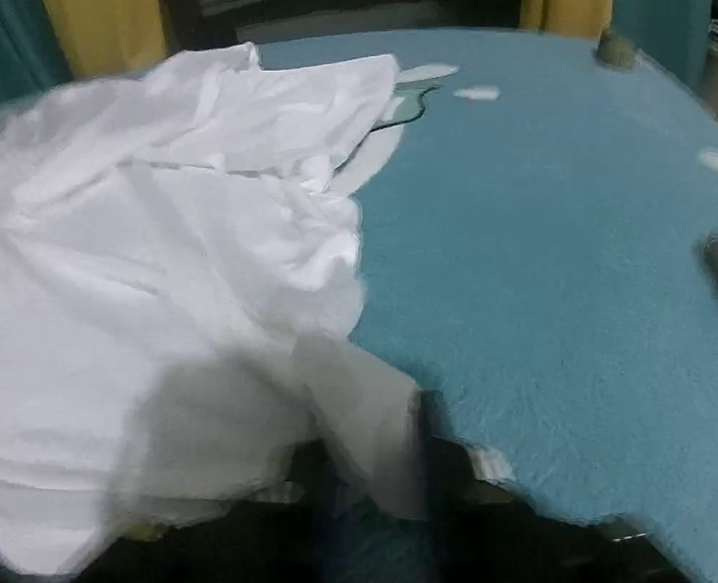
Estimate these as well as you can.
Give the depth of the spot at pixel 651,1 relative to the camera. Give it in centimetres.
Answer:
about 58.6 cm
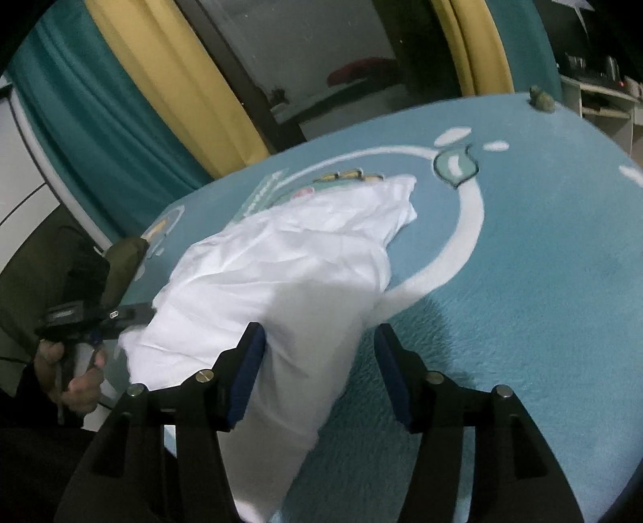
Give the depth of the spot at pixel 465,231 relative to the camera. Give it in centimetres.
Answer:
about 16.5 cm
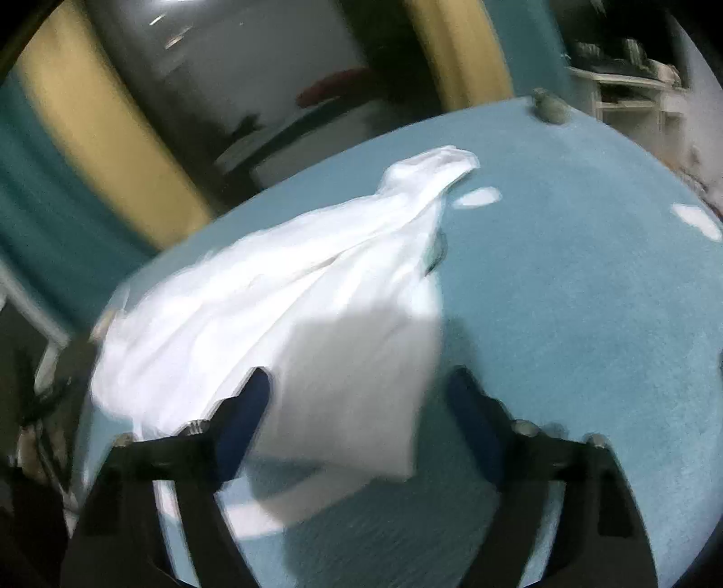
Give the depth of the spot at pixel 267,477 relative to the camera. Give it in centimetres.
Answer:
about 12.4 cm
